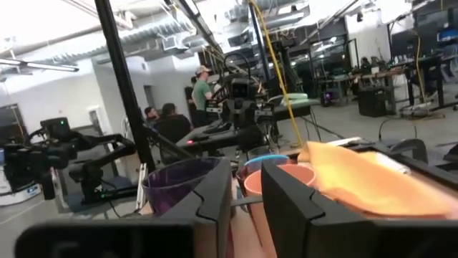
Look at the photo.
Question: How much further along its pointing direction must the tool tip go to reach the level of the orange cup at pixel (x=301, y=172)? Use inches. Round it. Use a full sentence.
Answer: Ignoring sideways offset, the orange cup at pixel (x=301, y=172) is ahead of the fingertips along the tool axis by 5 in.

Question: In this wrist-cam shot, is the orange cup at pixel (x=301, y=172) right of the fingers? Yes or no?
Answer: yes

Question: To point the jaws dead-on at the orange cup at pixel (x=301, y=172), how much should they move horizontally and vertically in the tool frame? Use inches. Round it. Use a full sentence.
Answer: Aligning the claw with the orange cup at pixel (x=301, y=172) in gripper coordinates takes 3 in to the right and 3 in down.

